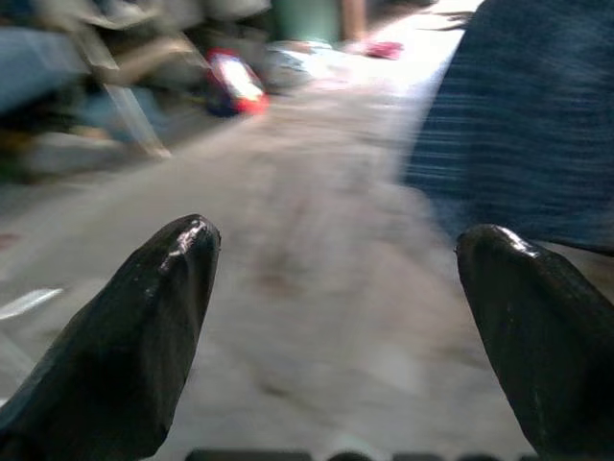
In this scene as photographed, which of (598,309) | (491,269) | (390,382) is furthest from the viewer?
(390,382)

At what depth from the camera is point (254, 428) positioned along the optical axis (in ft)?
2.619

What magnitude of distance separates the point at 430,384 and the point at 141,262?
0.857 metres

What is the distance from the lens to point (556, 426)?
0.065 meters

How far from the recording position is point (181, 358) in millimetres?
80

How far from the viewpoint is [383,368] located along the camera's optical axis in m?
0.844

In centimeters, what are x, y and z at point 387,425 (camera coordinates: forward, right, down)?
(77.6, 16.4, 39.8)

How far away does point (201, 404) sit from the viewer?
0.841 m

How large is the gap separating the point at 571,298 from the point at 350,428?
817mm

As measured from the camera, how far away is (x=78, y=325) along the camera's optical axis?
0.061 meters

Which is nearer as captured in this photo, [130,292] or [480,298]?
[130,292]

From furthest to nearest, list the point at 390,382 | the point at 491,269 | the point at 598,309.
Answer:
the point at 390,382, the point at 491,269, the point at 598,309

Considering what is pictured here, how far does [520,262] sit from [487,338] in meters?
0.021

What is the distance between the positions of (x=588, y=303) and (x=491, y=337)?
24 millimetres

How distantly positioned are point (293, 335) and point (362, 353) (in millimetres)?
167

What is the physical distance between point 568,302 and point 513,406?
2.6cm

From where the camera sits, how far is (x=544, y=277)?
71mm

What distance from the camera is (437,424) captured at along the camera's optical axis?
0.768 meters

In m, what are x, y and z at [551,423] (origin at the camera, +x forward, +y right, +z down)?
(0.067, 0.042, 0.034)

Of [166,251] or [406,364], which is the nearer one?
[166,251]

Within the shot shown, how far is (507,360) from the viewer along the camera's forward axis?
78 mm

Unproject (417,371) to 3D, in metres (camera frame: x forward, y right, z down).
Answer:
(0.831, 0.241, 0.309)

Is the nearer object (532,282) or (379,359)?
(532,282)
